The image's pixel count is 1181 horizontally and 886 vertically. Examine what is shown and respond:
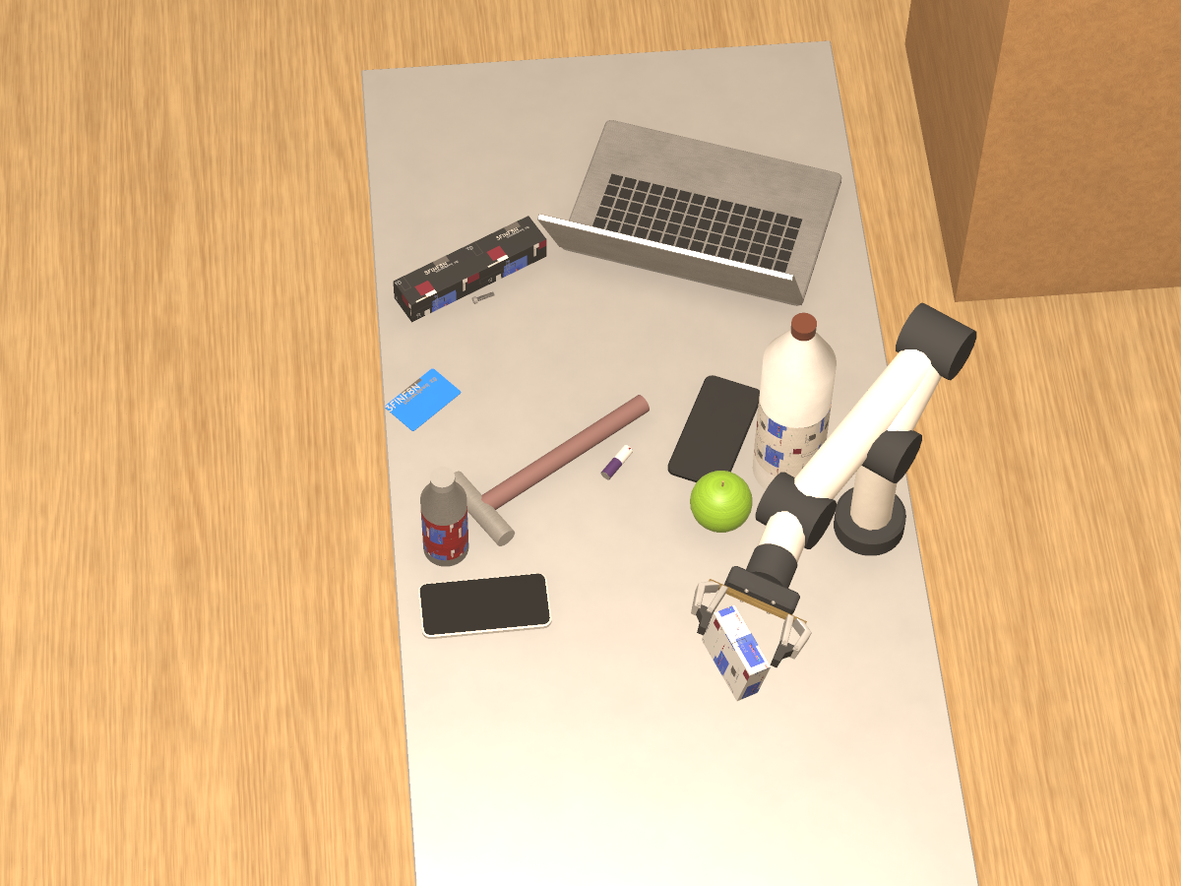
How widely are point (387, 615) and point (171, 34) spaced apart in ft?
4.027

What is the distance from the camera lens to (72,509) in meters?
4.840

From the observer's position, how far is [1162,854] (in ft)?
14.869

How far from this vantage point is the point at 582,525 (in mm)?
3877

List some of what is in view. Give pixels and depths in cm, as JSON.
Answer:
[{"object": "card", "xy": [422, 400], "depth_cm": 397.7}, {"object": "phone", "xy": [714, 428], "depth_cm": 394.9}]

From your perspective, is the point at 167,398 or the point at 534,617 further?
the point at 167,398

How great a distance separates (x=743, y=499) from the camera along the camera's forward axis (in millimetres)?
3828

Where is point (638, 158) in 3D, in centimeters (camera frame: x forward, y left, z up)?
(418.4, -6.4, 38.1)

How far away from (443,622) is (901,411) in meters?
0.610

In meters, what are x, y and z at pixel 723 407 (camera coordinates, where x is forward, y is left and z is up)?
(3.967, -0.170, 0.046)

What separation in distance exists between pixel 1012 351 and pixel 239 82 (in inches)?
54.80

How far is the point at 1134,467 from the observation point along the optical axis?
16.091 ft

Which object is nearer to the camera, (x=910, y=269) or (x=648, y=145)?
(x=648, y=145)

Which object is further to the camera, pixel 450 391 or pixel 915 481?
pixel 915 481

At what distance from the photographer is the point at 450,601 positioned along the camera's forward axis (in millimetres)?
3804

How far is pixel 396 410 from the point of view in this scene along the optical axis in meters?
3.968

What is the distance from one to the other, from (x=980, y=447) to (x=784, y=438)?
1.188 m

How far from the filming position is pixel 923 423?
16.227ft
